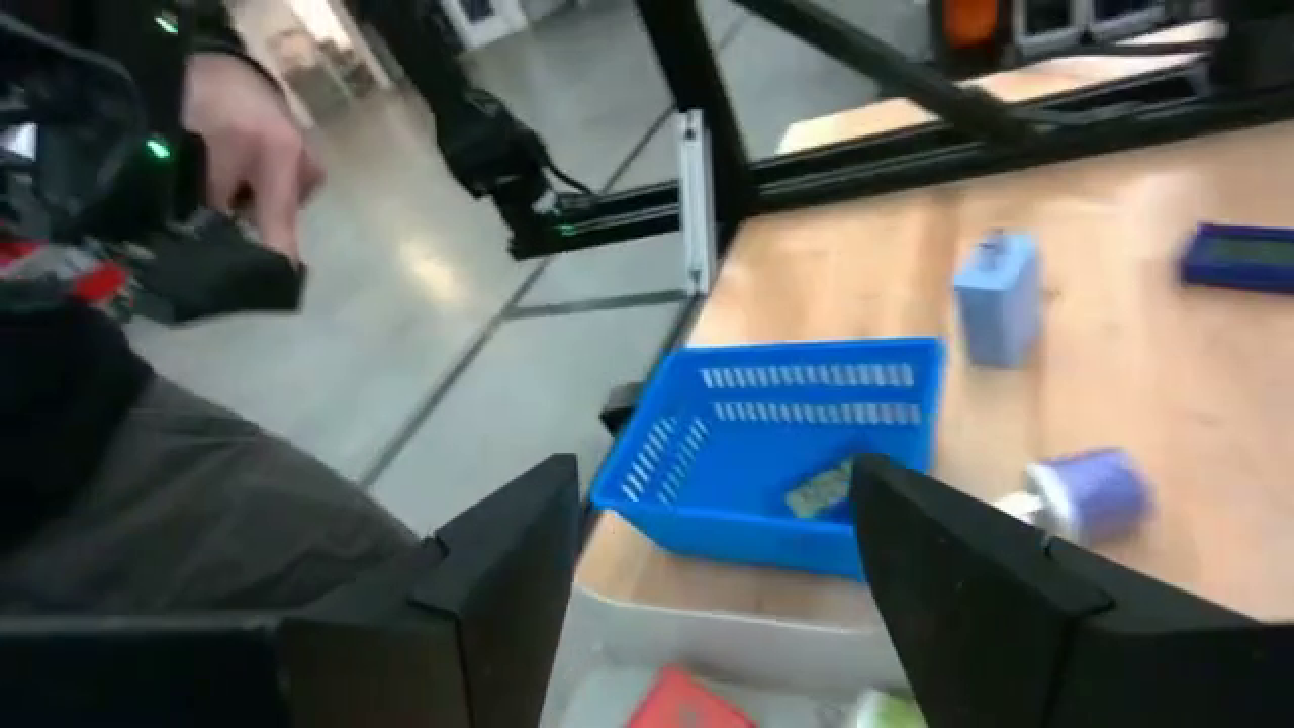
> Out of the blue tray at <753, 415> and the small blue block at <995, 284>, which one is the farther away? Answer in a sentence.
Of the two, the blue tray at <753, 415> and the small blue block at <995, 284>, the farther is the blue tray.
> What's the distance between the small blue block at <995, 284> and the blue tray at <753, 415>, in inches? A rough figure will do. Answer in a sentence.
A string stretched from the small blue block at <995, 284> to the blue tray at <753, 415> would measure 6 inches.
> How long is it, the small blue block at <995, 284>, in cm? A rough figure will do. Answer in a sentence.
Based on the photo, the length of the small blue block at <995, 284> is estimated at 7 centimetres.
